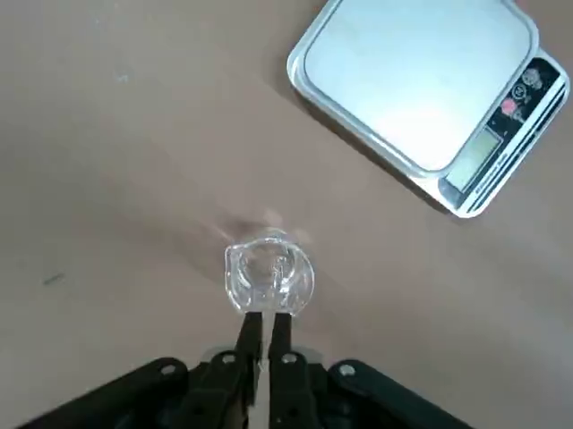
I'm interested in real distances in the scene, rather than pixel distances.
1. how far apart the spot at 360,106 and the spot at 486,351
Just about 10.4 inches.
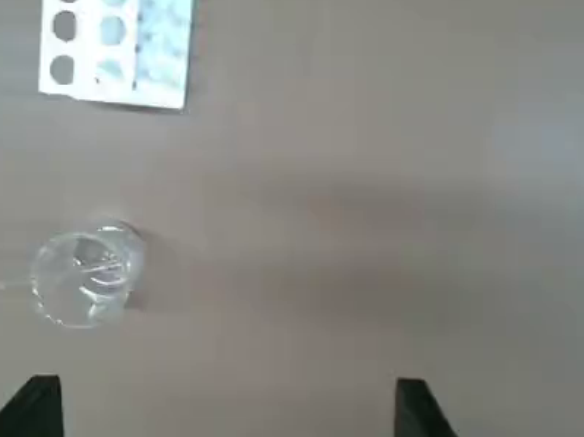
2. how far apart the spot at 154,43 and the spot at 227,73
Just about 2.8 inches.
